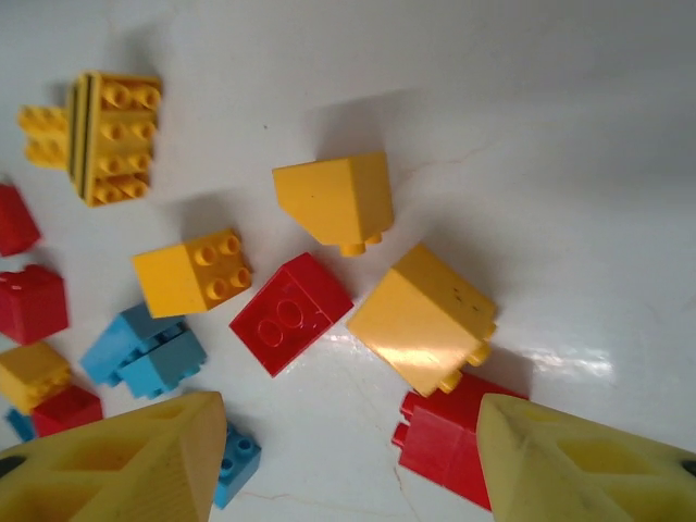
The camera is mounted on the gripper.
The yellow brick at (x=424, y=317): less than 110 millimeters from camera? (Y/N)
N
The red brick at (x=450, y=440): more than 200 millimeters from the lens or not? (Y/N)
N
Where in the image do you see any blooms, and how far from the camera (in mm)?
I don't see the blooms anywhere in the frame.
